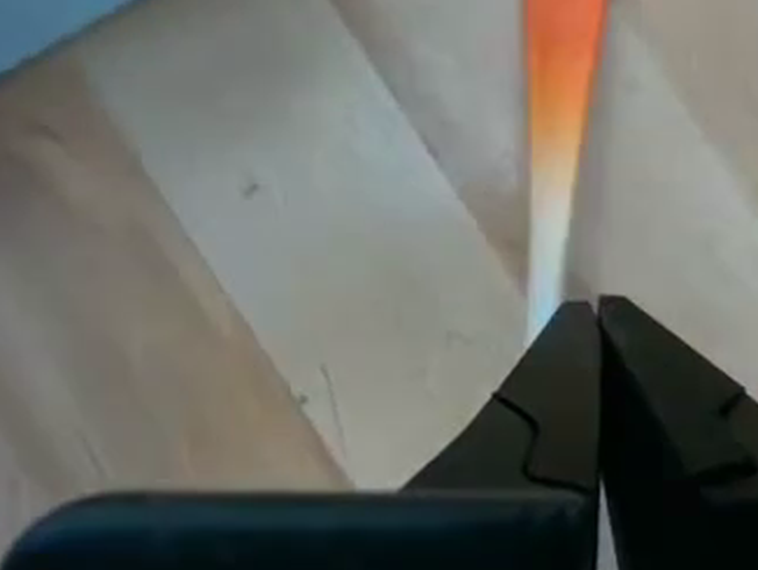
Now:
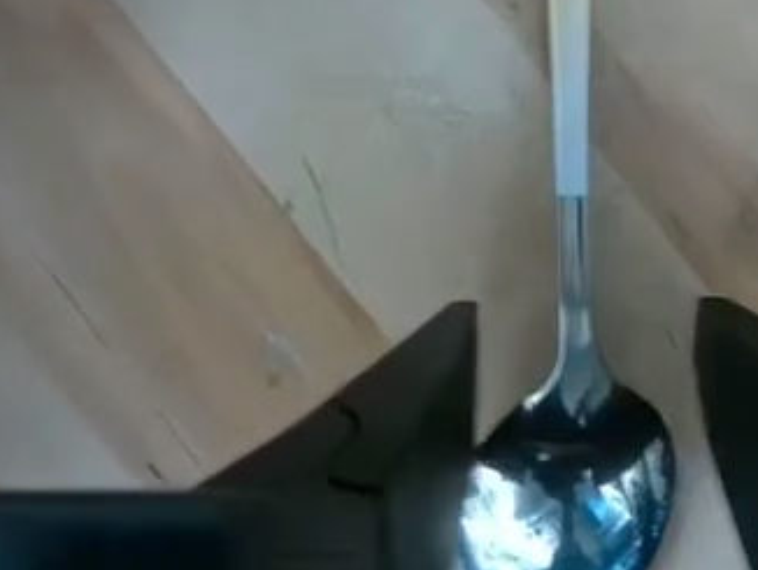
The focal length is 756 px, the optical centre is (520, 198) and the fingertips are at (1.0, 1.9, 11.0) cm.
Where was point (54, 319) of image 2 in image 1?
[78, 481]
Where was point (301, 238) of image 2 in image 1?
[309, 427]
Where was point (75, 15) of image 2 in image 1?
[139, 224]
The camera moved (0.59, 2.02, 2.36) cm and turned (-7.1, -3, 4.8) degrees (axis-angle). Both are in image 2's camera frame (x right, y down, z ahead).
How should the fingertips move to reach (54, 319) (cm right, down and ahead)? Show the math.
In image 1: (78, 481)
Lens distortion: small
Corrected for the turn = (78, 481) rotated by (7.1, 3, -4.8) degrees = (165, 404)
Shift in x = 165 - 54 = 111 px
Pixels from centre = 165 - 520 = -355 px
Depth = (focal length × move right - pixels from centre × move ahead) / shift = (756 × 0.59 - (-355) × 2.36) / 111 = (446.04 - (-837.8)) / 111 = 1283.84 / 111 = 11.6 cm
Right of the camera = (x - centre x) × depth / focal length = (54 - 520) × 11.6 / 756 = -7.2 cm
Down from the camera = (y - centre y) × depth / focal length = (319 - 198) × 11.6 / 756 = 1.9 cm
Offset = (right, down, depth) - fingertips = (-7.2, 1.9, 11.6) - (1.0, 1.9, 11.0) = (-8.2, 0.0, 0.6) cm
Between the fingers? no
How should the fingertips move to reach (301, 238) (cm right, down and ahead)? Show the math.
In image 1: (309, 427)
Lens distortion: small
Corrected for the turn = (309, 427) rotated by (7.1, 3, -4.8) degrees = (372, 340)
Shift in y = 340 - 238 = 102 px
Pixels from centre = 340 - 198 = 142 px
Depth = (focal length × move down - pixels from centre × move ahead) / shift = (756 × 2.02 - 142 × 2.36) / 102 = (1527.12 - 335.12) / 102 = 1192 / 102 = 11.7 cm
Right of the camera = (x - centre x) × depth / focal length = (301 - 520) × 11.7 / 756 = -3.4 cm
Down from the camera = (y - centre y) × depth / focal length = (238 - 198) × 11.7 / 756 = 0.6 cm
Offset = (right, down, depth) - fingertips = (-3.4, 0.6, 11.7) - (1.0, 1.9, 11.0) = (-4.4, -1.3, 0.7) cm
Between the fingers? maybe
